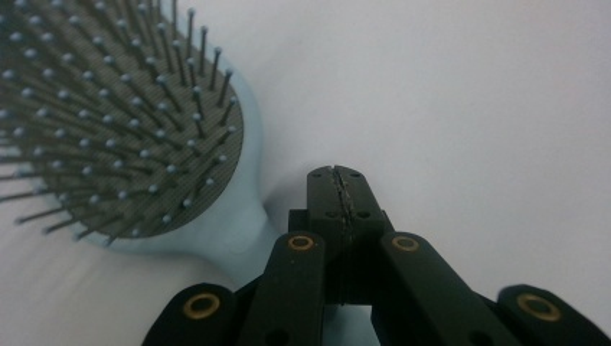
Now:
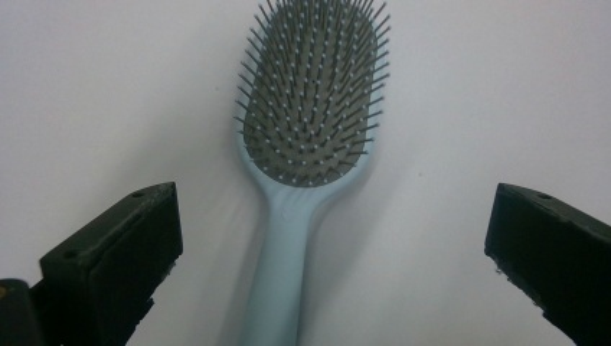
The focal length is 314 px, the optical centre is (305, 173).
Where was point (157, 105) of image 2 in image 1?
out of view
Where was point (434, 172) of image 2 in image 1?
hidden
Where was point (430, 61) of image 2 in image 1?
[309, 82]
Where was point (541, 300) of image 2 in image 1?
on the gripper
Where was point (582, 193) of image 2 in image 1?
hidden
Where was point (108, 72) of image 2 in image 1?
out of view
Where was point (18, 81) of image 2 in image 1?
out of view
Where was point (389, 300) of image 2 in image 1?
out of view
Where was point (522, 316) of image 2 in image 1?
out of view
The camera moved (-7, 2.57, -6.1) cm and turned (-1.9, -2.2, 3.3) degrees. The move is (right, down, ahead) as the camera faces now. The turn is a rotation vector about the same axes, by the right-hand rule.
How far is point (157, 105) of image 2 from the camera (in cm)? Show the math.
In image 1: out of view, so can't triangulate
Depth by eye ≈ 17.8 cm
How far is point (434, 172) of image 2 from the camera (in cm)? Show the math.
In image 1: hidden, so can't triangulate
Depth by eye ≈ 17.4 cm
